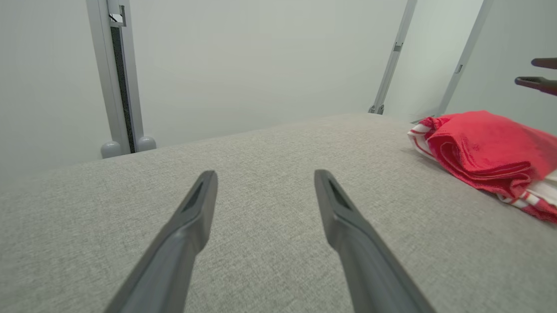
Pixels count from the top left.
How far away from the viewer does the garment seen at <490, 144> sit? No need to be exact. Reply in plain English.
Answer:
The garment seen at <490, 144> sits about 29 cm away.
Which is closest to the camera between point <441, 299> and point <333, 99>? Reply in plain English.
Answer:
Point <441, 299> is the nearer one.
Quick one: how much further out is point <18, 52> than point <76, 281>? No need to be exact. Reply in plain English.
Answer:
It's 24 cm farther away.
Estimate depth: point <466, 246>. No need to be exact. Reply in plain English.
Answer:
Looks like 19 cm.
